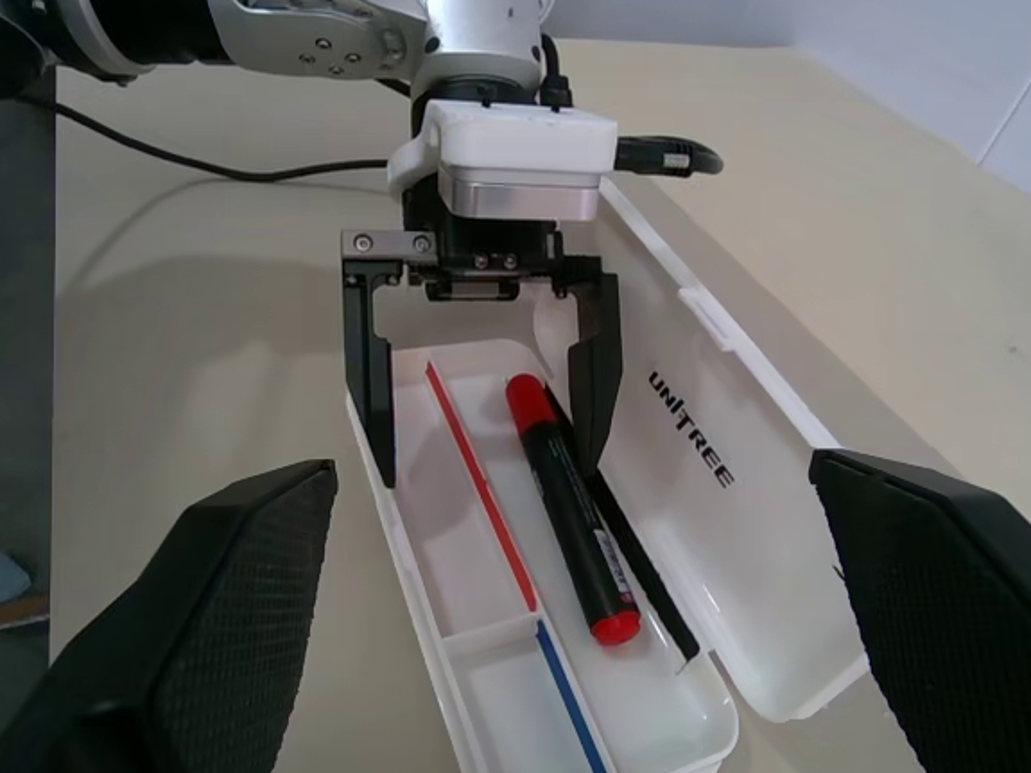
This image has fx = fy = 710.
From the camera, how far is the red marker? 0.268 metres
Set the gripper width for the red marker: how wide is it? 0.018 metres
